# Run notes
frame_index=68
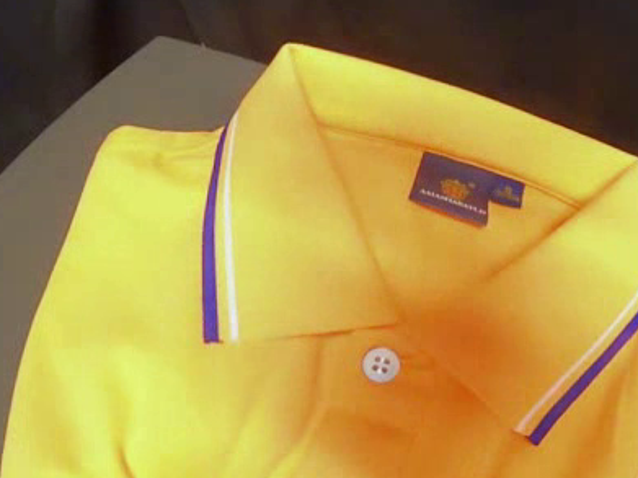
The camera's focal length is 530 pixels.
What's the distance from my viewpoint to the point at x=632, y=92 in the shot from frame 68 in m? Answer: 0.588
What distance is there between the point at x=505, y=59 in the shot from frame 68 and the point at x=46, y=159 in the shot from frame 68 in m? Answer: 0.616
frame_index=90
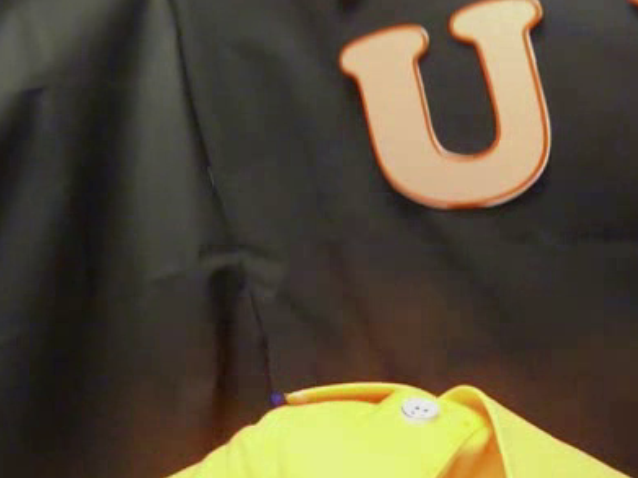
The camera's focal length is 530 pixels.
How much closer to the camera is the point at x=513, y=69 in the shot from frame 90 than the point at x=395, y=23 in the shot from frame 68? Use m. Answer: 0.106
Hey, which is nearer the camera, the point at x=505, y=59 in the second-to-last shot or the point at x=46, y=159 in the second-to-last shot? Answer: point at x=46, y=159 in the second-to-last shot
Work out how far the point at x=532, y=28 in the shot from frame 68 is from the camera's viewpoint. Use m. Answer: 0.606
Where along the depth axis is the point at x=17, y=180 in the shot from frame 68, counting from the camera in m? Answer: 0.334
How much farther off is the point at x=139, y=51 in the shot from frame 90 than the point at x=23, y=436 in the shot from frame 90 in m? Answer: 0.170
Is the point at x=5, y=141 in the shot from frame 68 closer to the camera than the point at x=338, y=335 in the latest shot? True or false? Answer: true
